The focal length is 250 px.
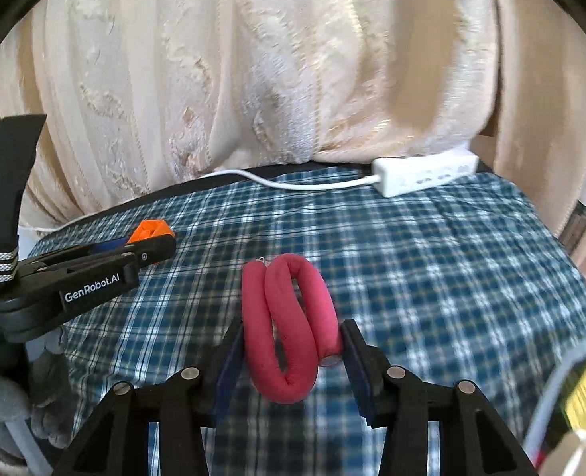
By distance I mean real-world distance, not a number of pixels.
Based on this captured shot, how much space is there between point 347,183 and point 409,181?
0.084 metres

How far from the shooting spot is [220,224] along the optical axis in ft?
0.992

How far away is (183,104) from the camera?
0.310 meters

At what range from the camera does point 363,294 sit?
19.6 centimetres

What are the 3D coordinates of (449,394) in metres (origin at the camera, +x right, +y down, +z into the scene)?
(0.053, 0.051, 0.057)

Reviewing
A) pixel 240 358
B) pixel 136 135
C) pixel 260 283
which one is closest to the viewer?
pixel 240 358

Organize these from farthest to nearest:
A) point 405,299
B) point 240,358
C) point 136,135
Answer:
point 136,135 > point 405,299 > point 240,358

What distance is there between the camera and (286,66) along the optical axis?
22.7 cm

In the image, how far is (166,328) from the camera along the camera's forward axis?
0.197m

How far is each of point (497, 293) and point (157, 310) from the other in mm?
332

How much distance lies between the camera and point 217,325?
7.62 inches

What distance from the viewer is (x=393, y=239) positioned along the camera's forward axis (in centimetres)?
23.8

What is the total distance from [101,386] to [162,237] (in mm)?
165

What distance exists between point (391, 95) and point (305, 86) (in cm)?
14.3

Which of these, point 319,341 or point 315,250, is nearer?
point 319,341

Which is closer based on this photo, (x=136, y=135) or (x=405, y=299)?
(x=405, y=299)

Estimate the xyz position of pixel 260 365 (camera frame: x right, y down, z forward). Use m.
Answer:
(-0.014, 0.053, 0.093)

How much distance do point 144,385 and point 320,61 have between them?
0.381 m

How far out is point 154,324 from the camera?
0.661 feet

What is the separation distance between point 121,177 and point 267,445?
501 mm

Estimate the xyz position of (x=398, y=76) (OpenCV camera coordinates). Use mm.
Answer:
(150, -241, 278)

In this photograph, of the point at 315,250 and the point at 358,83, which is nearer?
the point at 315,250

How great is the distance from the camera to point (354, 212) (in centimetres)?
28.2
